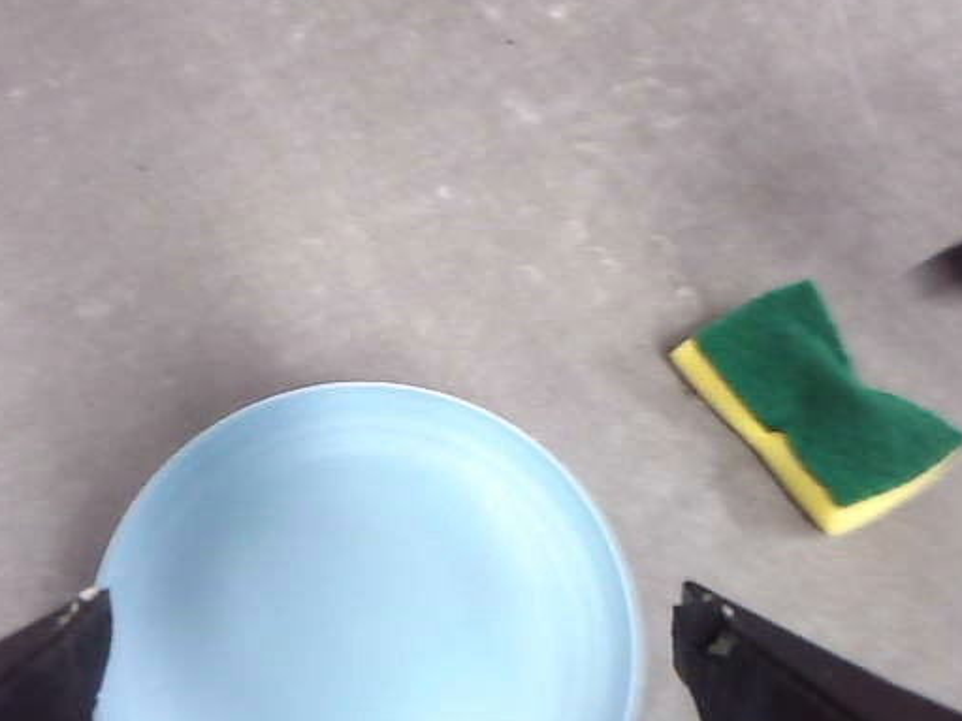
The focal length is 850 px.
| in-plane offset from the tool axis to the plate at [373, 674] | Left 0.008 meters; down 0.129 meters. |
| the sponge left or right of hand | Right. |
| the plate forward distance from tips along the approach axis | 0.164 meters. |
